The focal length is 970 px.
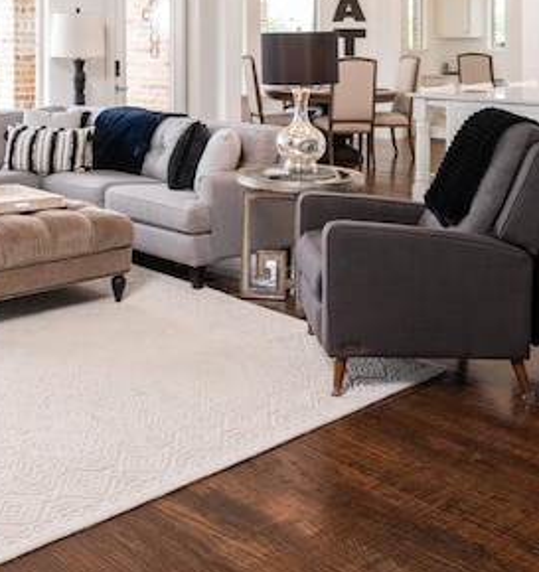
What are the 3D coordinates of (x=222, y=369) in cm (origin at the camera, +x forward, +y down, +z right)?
(377, 31, -19)

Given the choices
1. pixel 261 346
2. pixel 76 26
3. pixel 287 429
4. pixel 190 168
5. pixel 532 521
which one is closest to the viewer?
pixel 532 521

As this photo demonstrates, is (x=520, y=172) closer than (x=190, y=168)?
Yes

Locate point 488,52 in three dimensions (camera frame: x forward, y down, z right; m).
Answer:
(12.72, -3.02, 2.79)

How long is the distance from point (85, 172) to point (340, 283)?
2.86 meters

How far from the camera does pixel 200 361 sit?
3.84m

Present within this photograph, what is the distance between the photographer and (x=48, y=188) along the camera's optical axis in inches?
226

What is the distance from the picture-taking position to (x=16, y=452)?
9.69ft

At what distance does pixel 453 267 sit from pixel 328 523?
111cm

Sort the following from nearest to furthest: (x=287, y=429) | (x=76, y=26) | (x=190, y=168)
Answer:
(x=287, y=429)
(x=190, y=168)
(x=76, y=26)

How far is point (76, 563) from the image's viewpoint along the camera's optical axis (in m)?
2.41

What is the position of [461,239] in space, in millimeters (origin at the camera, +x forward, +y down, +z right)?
(3407, -165, 637)

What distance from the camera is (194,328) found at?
14.0 feet

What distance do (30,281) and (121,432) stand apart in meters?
1.31

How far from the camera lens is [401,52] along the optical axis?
1258cm

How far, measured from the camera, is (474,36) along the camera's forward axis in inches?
509

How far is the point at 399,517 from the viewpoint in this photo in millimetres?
2728

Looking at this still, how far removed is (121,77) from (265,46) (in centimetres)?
353

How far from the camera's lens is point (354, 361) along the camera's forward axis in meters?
3.94

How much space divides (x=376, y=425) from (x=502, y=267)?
2.24 feet

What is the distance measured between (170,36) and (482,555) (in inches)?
248

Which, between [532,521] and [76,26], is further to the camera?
[76,26]
